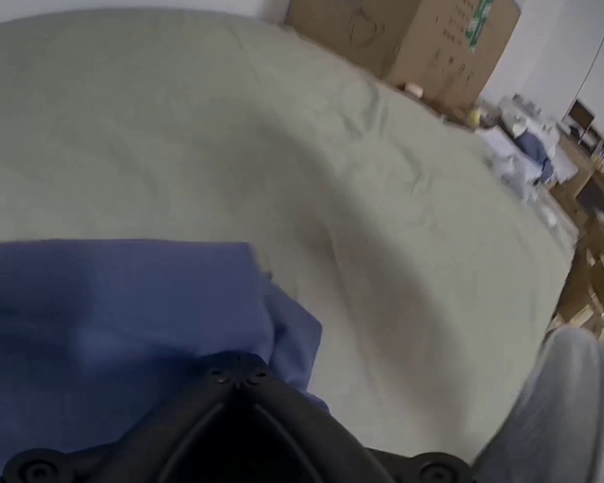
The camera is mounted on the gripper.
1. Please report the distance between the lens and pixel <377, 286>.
19.3 cm.
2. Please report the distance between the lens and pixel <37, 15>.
43.1 cm.
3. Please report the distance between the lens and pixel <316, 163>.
26.4 cm.
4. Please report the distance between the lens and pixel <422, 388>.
15.6 cm.
